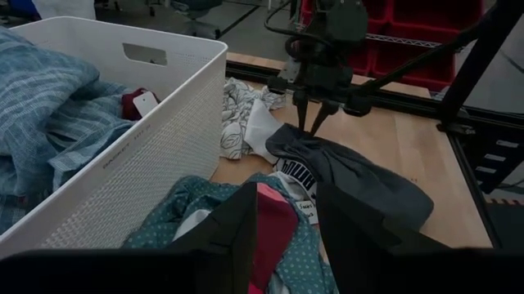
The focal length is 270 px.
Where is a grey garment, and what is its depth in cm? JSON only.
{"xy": [339, 167], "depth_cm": 40.6}
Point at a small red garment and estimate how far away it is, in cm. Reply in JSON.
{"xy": [129, 111], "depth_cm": 33.4}
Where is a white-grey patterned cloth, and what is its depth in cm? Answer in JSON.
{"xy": [241, 94], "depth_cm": 60.9}
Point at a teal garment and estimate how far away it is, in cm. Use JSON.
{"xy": [195, 194], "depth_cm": 33.2}
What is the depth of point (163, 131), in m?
0.258
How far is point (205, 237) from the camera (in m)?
0.063
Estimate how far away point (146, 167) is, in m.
0.250
